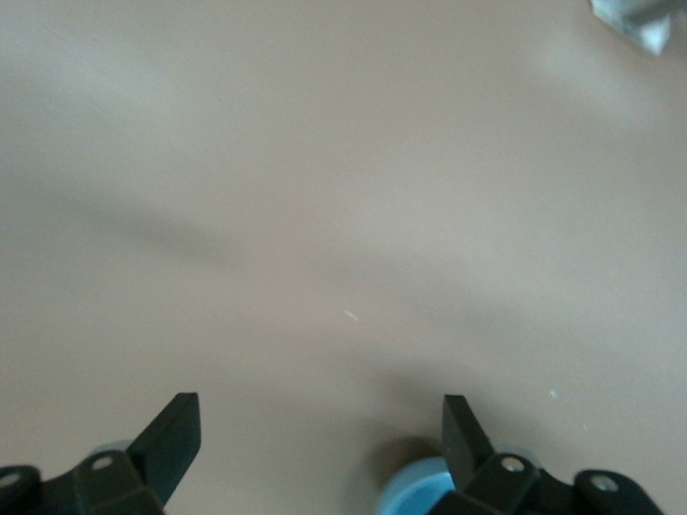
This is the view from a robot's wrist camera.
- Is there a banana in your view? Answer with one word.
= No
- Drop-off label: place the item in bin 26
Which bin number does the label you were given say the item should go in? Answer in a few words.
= Bin 26
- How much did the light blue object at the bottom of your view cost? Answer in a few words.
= Can't tell from the photo
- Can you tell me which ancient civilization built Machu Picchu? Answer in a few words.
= The Inca
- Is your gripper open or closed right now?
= Your gripper is open, with a wide gap between its two fingers.
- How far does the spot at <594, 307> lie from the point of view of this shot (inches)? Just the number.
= 16.1
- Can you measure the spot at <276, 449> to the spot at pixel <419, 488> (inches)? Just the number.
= 5.3
